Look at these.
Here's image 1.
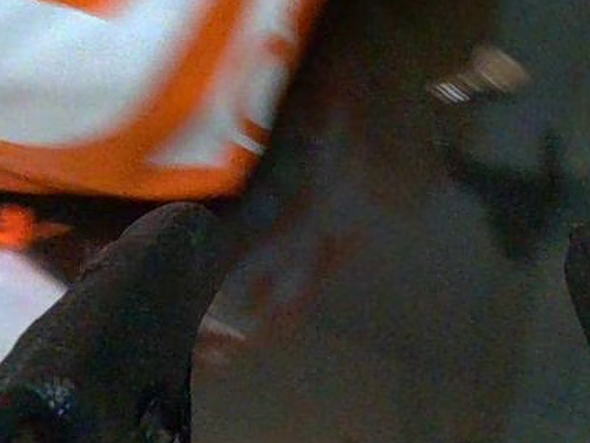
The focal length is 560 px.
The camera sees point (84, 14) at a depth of 207 mm.
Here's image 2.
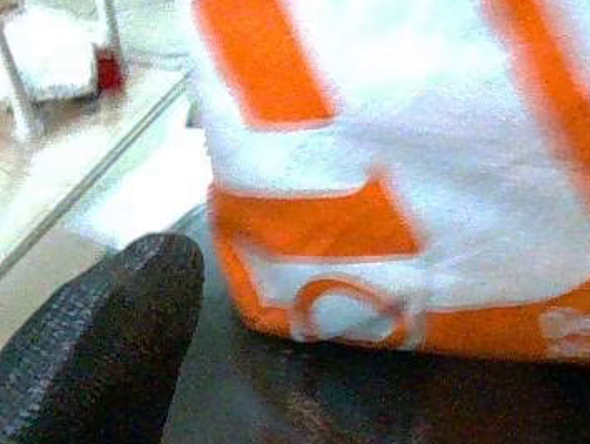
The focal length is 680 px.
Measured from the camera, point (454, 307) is 279 mm away.
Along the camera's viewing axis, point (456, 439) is 321 mm out.
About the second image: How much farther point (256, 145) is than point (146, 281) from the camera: 173 mm.
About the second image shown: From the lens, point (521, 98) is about 205 mm away.
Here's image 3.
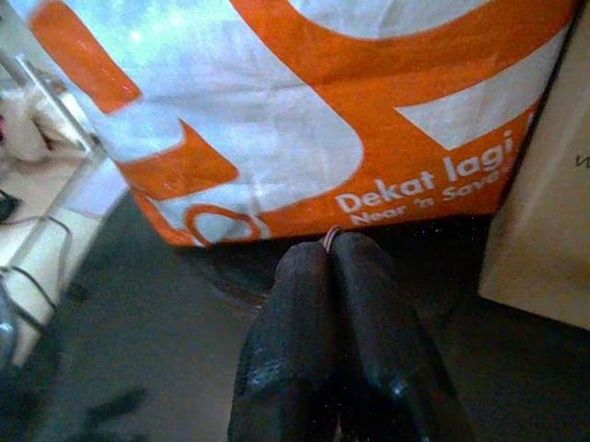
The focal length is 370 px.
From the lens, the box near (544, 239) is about 181 mm away.
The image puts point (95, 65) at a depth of 185 mm.
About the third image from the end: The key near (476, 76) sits 340 mm from the camera.
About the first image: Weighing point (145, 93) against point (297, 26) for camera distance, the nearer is point (145, 93).
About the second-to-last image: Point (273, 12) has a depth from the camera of 221 mm.
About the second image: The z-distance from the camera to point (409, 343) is 305 mm.
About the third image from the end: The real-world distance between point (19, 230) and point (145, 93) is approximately 143 mm.
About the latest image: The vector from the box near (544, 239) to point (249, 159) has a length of 154 mm.
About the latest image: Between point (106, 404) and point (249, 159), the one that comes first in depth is point (249, 159).
